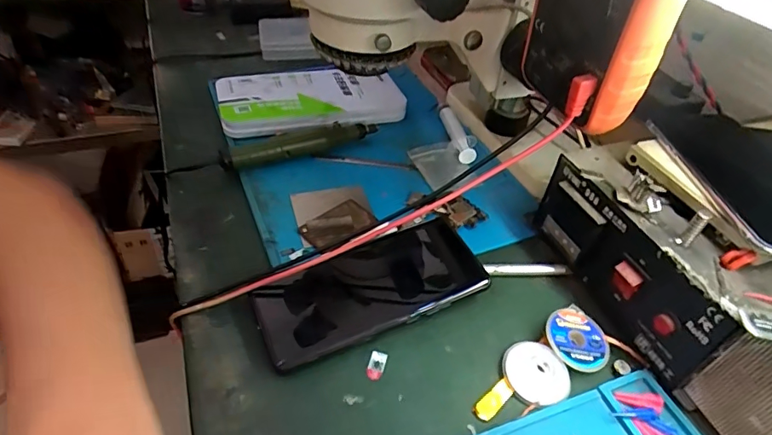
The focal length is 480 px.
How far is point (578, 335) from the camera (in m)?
0.327
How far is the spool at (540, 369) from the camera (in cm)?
31.5
